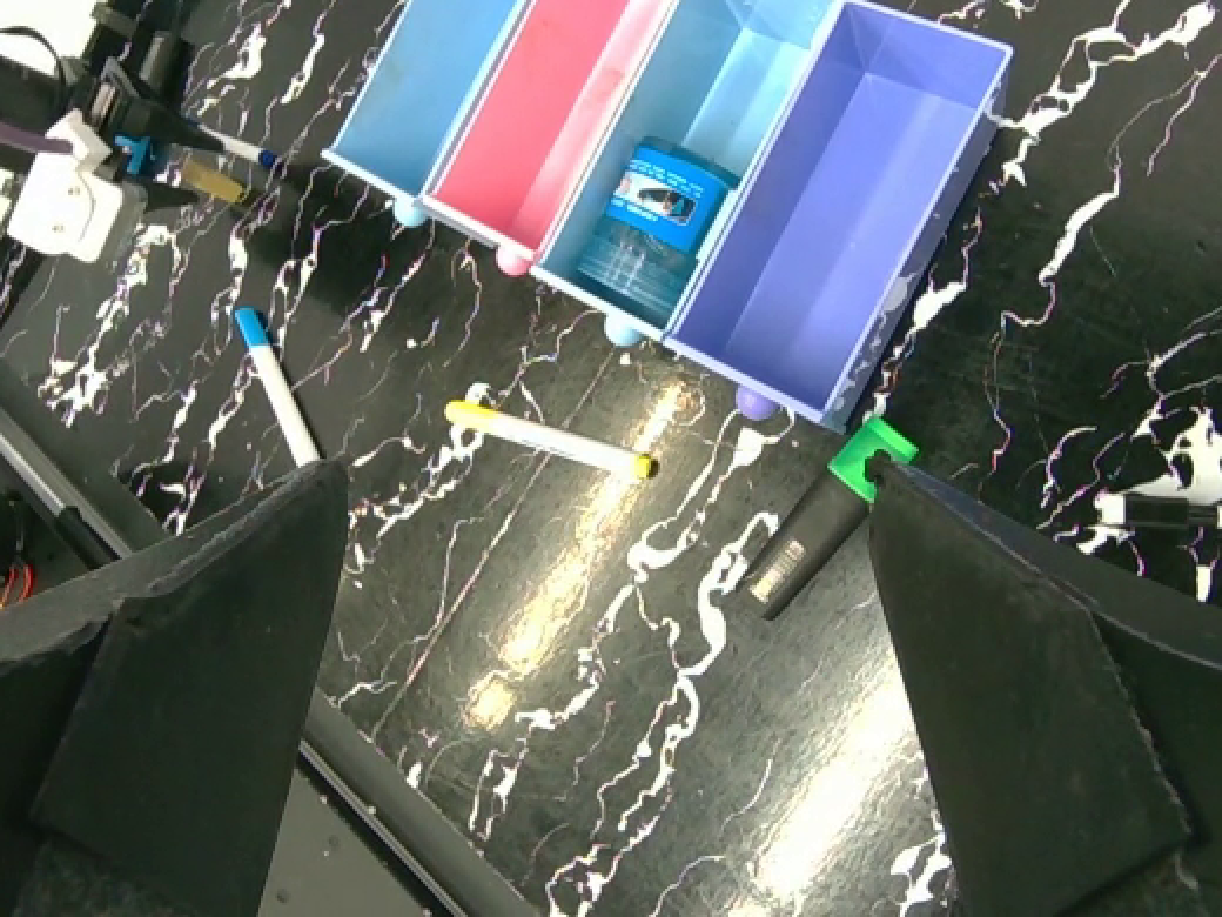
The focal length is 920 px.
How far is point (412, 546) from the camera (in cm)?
51.8
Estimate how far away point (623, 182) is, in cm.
43.0
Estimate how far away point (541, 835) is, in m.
0.462
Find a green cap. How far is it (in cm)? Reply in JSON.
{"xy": [875, 436], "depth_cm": 41.2}
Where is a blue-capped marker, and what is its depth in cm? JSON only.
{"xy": [259, 346], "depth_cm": 57.7}
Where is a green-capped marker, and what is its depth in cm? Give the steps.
Location: (833, 506)
Edges: (758, 603), (896, 430)
Span in pixels = √((896 - 758)² + (603 - 430)²) = 221 px
Actual span ≈ 10.1 cm
Depth = focal length × actual span / span in pixels = 920 × 10.1 / 221 = 42.0 cm
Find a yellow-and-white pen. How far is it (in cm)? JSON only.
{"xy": [525, 433], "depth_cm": 49.5}
